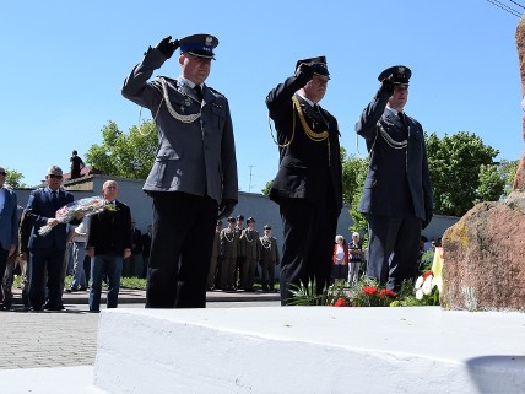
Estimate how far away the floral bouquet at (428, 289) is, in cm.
490.2
